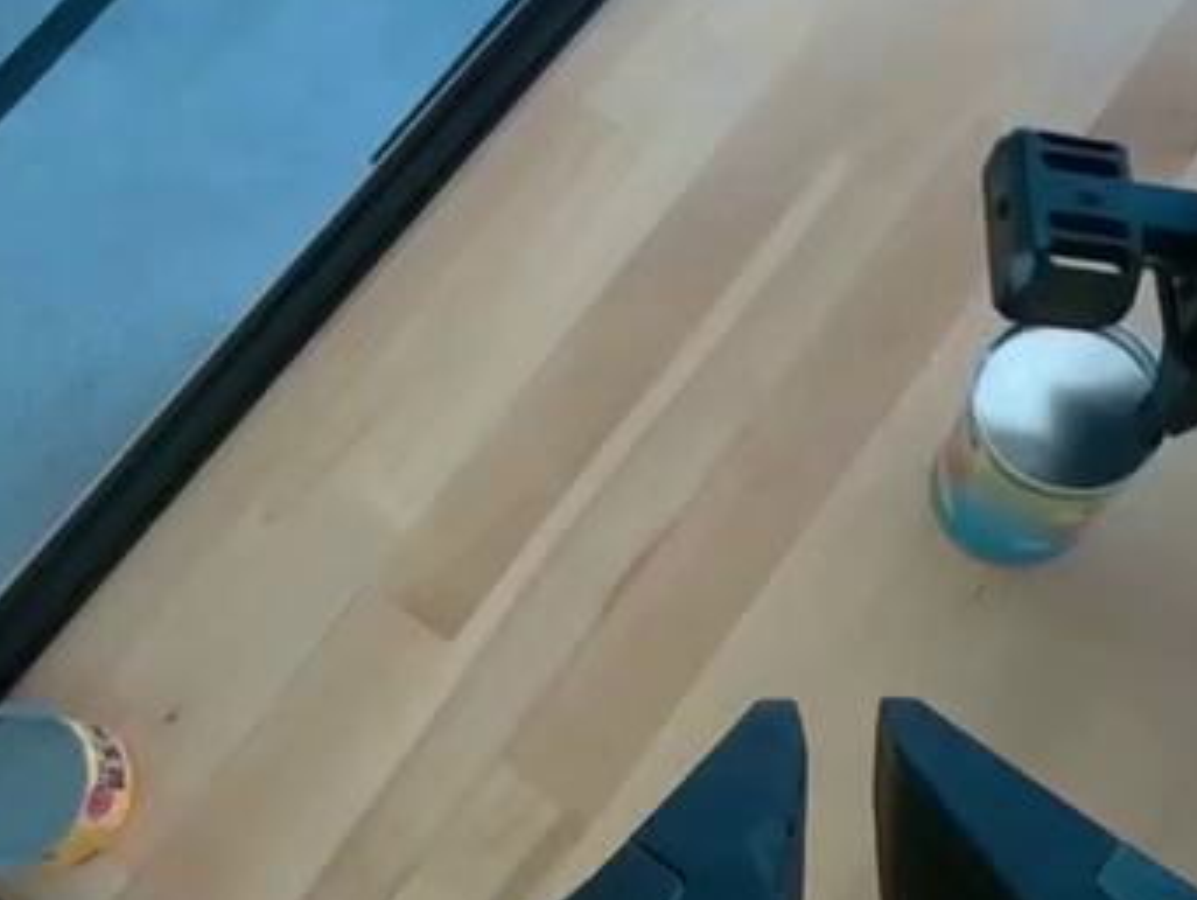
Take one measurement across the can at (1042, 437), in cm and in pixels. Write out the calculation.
True span ≈ 5.8 cm
Opposite edges: (968, 405), (1128, 476)
Apparent span = √((1128 - 968)² + (476 - 405)²) = 175 px
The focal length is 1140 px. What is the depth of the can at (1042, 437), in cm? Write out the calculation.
Depth = focal length · true span / apparent span = 1140 · 5.8 / 175 = 37.8 cm
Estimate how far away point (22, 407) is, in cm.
149.1
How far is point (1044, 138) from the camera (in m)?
0.303
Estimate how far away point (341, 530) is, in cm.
49.7
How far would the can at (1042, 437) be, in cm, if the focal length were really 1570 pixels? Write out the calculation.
Depth = focal length · true span / apparent span = 1570 · 5.8 / 175 = 52.0 cm
